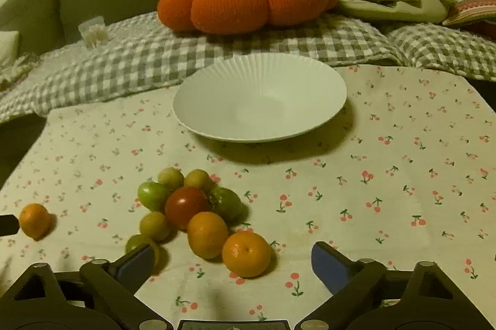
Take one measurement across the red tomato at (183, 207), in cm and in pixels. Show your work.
Physical span ≈ 4.1 cm
Edges: (167, 219), (204, 192)
Span in the image = √((204 − 167)² + (219 − 192)²) = 46 px
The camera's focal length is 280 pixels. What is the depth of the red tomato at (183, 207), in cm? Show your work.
Distance from the camera = focal length × physical span / span in the image = 280 × 4.1 / 46 = 25.0 cm
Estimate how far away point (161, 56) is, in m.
0.441
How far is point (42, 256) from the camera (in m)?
0.244
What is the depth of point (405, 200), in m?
0.218
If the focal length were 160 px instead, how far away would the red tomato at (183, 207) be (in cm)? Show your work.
Distance from the camera = focal length × physical span / span in the image = 160 × 4.1 / 46 = 14.3 cm
